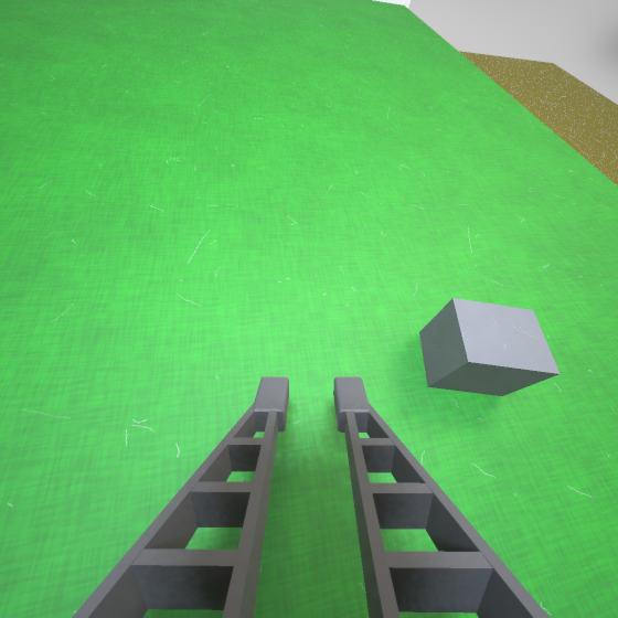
less depth (the block @ (485, 349) vs the point at (401, 123)): the block @ (485, 349)
the point at (586, 370) camera range: 7 in
nearer of the point at (187, 91) and the point at (302, 254): the point at (302, 254)
measured depth of the point at (17, 232): 7 in
depth to the point at (136, 237): 7 in
